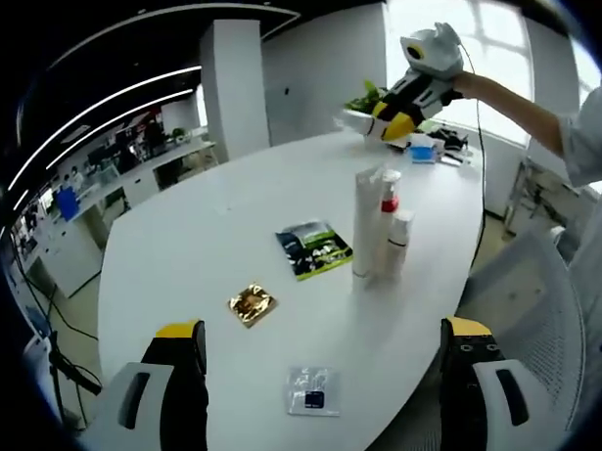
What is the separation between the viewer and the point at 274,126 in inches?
130.90

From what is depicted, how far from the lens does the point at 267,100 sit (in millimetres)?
3084

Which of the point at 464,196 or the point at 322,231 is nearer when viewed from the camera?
the point at 322,231

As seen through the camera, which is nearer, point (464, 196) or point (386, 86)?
point (464, 196)

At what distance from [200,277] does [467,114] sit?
2.537 metres

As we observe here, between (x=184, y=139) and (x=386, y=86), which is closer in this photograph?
(x=386, y=86)

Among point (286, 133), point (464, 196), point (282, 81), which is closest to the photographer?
point (464, 196)

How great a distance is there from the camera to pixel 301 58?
7.719 ft

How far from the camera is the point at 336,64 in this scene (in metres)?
2.131

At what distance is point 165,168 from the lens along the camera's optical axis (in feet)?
8.105

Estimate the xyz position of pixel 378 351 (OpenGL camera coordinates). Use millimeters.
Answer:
(96, -161, -216)

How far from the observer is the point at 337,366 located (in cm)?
21.0

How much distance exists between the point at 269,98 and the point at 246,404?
148.80 inches

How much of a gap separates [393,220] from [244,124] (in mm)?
2846

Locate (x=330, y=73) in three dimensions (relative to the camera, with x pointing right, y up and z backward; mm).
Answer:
(351, 2075, -2261)

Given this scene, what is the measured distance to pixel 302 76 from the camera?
2.526 metres

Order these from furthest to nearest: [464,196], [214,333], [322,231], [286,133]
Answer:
1. [286,133]
2. [464,196]
3. [322,231]
4. [214,333]

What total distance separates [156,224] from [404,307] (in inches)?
29.23

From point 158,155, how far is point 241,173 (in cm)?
273.7

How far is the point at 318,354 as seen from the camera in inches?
8.94

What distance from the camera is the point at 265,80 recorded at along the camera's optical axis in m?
2.929

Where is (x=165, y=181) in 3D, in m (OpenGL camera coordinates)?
(-1.971, 0.652, -2.508)

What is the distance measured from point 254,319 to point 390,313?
0.655 feet
